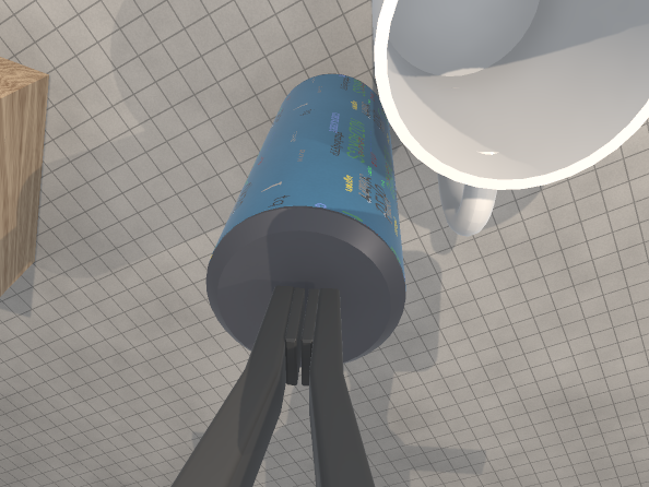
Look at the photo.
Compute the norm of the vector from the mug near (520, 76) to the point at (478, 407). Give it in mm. 228
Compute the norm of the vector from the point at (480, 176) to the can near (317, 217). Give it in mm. 47
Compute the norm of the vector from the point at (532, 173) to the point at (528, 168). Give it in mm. 3
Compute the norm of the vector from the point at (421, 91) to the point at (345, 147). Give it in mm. 52
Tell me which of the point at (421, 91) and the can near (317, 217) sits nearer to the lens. can near (317, 217)
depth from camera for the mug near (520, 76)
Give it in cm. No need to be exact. 19
